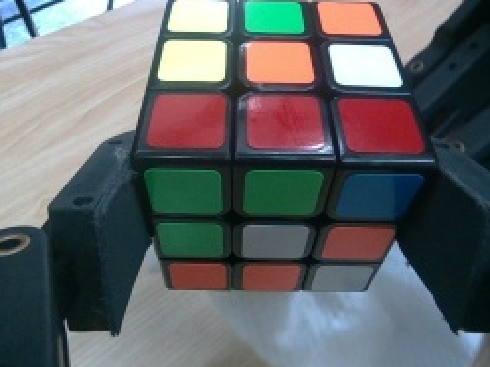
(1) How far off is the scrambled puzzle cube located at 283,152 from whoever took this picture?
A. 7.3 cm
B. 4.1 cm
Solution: A
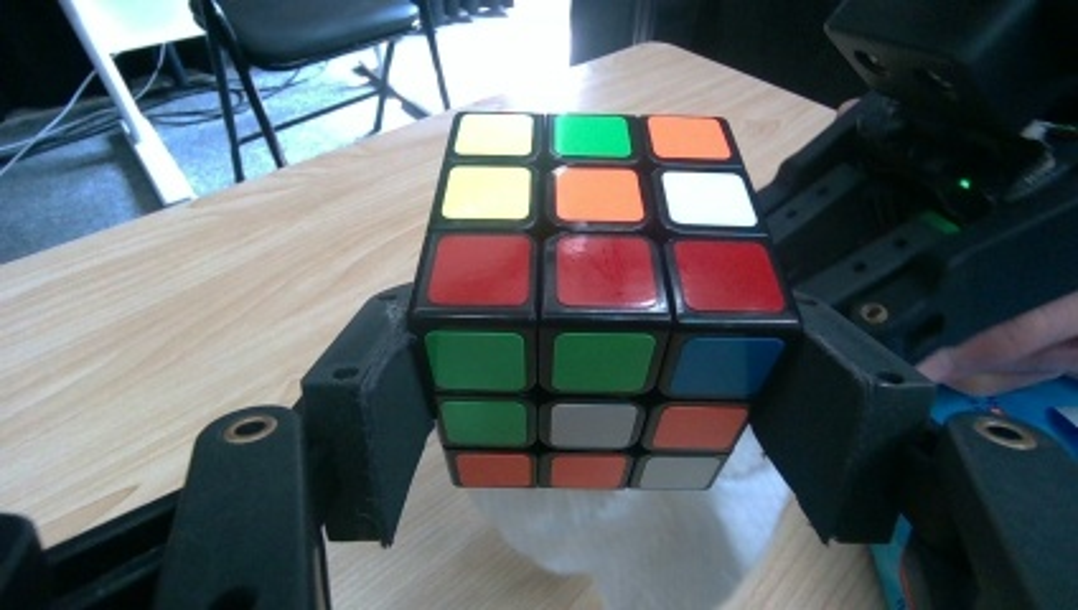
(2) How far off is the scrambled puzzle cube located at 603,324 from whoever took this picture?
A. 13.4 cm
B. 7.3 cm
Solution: B
